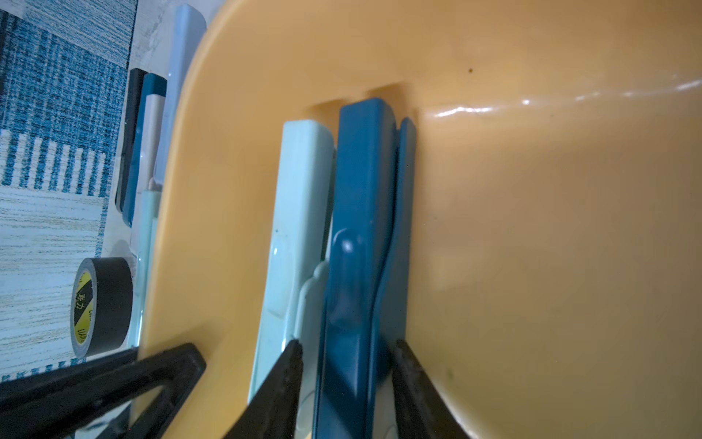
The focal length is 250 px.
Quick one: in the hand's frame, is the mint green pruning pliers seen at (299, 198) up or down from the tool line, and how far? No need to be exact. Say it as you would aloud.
Up by forty-five millimetres.

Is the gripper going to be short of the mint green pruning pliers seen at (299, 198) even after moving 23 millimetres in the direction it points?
Yes.

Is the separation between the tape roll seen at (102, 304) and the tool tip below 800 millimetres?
Yes.

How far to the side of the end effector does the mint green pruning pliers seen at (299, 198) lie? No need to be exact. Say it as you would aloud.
Left by twenty-three millimetres.

